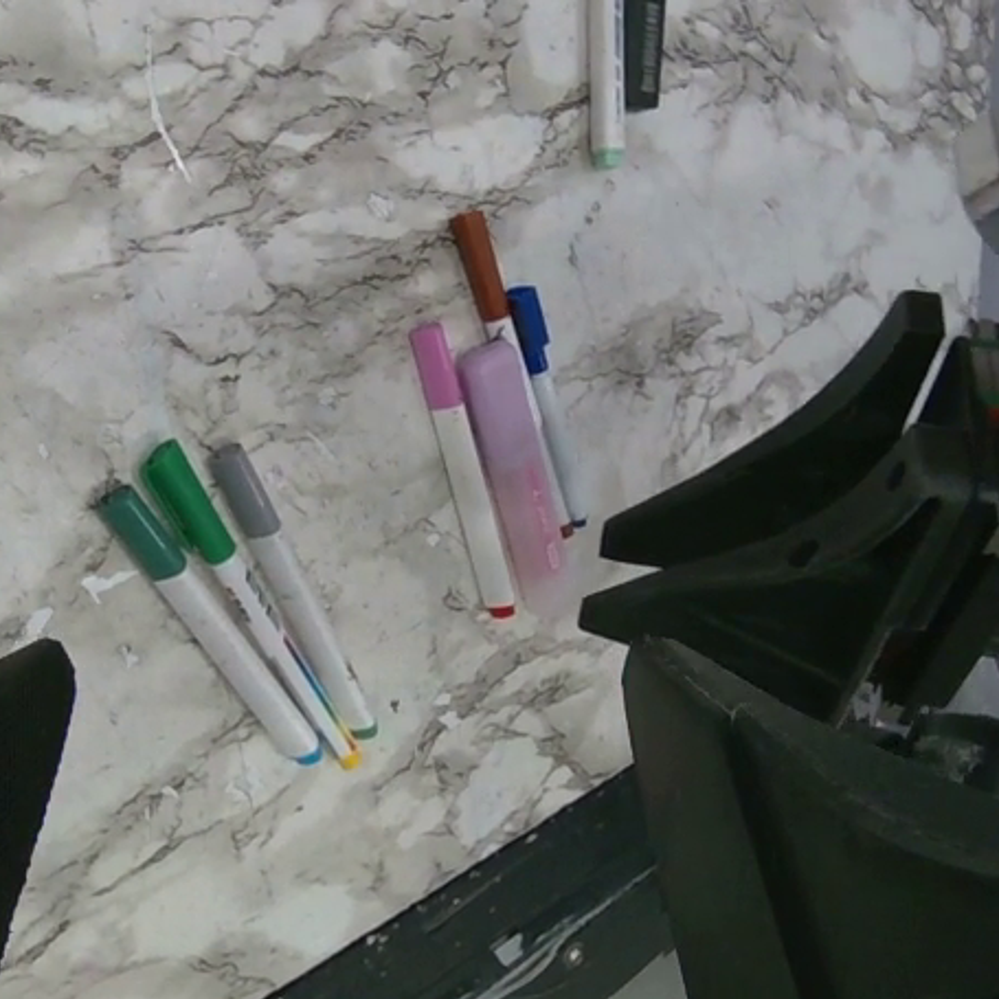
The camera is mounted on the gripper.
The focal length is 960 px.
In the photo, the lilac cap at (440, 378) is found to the right of the gripper.
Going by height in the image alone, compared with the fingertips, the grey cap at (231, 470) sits higher.
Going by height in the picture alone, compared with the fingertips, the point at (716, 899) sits lower.
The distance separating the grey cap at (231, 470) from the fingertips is 16.4 centimeters.
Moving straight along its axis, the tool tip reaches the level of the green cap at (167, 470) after 11.8 centimeters.
